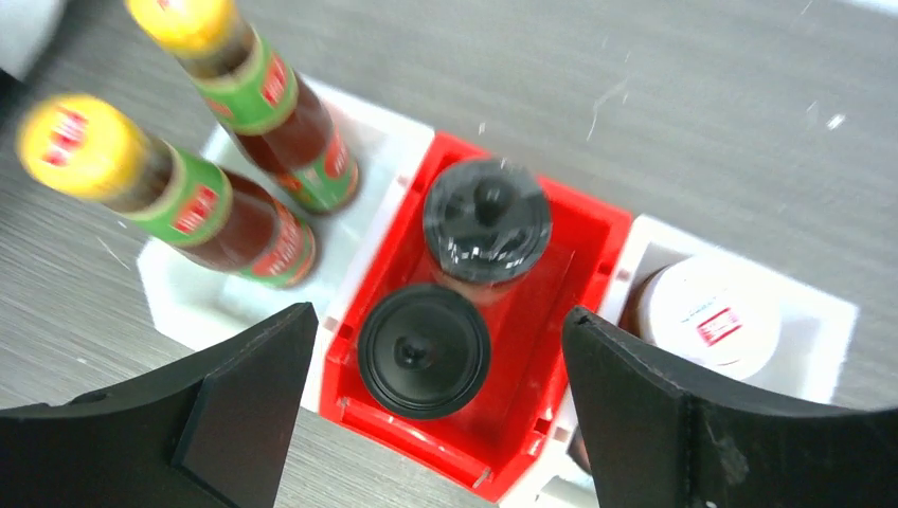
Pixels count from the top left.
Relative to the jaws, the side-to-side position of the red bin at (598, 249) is 9.0 cm to the right.
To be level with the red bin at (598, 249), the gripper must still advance 8.7 cm.
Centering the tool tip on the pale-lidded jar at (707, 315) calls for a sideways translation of 12.9 cm to the right.
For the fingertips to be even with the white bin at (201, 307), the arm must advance 9.0 cm.
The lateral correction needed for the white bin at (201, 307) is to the left.
